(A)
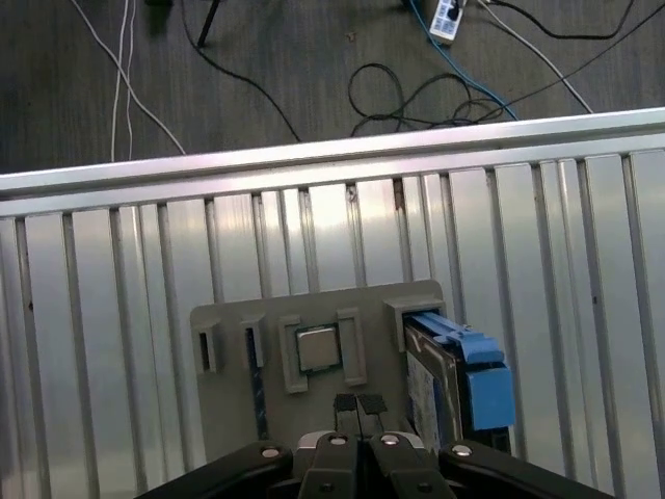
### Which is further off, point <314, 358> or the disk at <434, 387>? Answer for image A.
Point <314, 358>, by depth.

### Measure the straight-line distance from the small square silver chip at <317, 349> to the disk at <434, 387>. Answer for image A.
Close to 0.118 m.

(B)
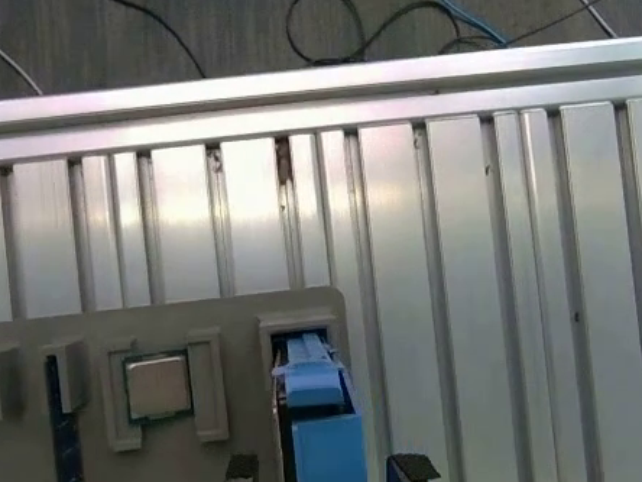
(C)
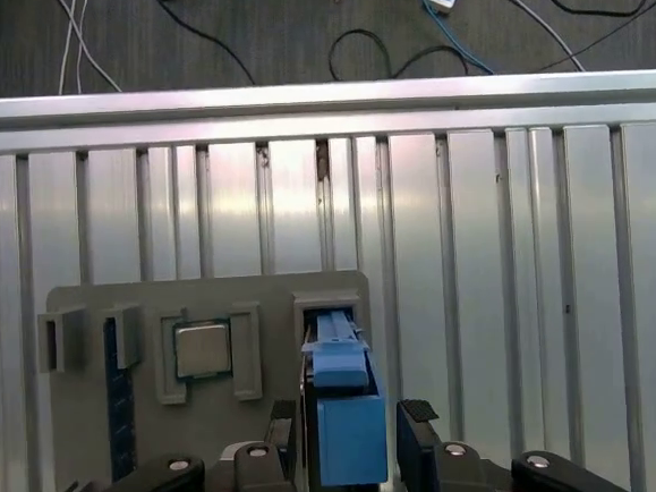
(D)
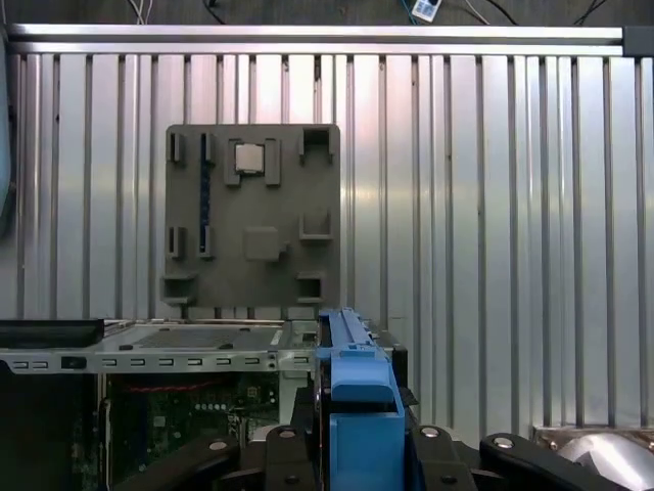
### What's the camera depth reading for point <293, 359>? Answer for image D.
The camera is 0.315 m from point <293, 359>.

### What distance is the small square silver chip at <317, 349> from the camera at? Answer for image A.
Close to 0.326 m.

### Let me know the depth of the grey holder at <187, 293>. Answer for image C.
0.285 m or so.

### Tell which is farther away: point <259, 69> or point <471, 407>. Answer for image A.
I'd go with point <259, 69>.

